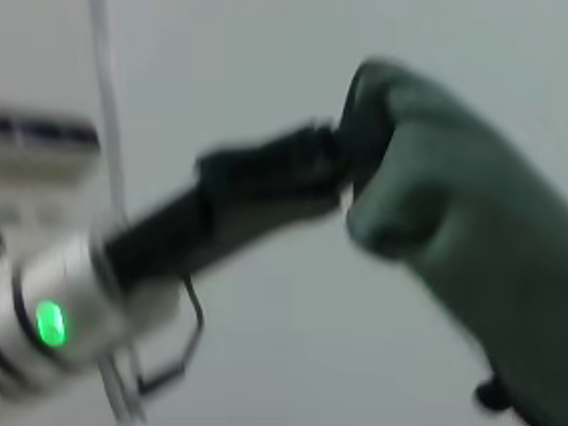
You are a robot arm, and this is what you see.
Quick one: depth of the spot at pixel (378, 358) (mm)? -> 846
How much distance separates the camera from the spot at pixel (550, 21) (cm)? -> 94.8
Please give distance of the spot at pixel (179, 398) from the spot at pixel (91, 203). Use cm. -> 14.4
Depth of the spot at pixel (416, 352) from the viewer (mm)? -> 851
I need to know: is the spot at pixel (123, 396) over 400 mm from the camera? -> Yes
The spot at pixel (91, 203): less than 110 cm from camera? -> Yes
